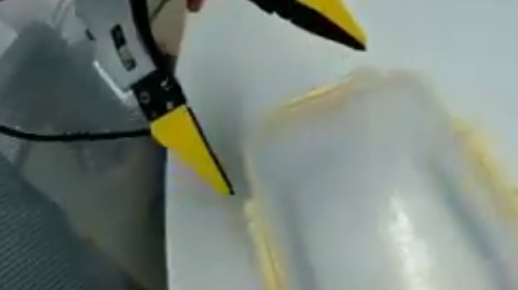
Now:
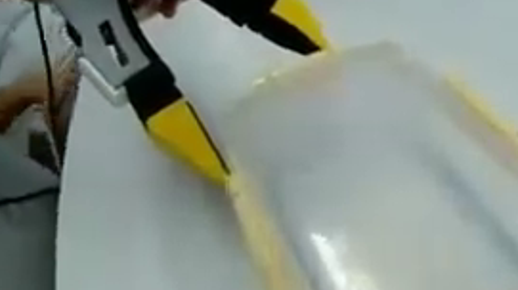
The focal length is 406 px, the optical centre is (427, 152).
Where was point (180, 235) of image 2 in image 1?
[309, 180]
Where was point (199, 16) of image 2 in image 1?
out of view
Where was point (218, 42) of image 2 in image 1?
hidden
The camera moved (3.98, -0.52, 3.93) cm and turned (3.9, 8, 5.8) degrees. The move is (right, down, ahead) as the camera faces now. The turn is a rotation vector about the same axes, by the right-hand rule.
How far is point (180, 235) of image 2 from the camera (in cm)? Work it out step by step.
Match in image 1: (309, 180)
Lens distortion: too large to triangulate
Depth by eye ≈ 21.7 cm
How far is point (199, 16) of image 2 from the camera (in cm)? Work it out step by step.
Match in image 1: out of view, so can't triangulate
Depth by eye ≈ 41.6 cm
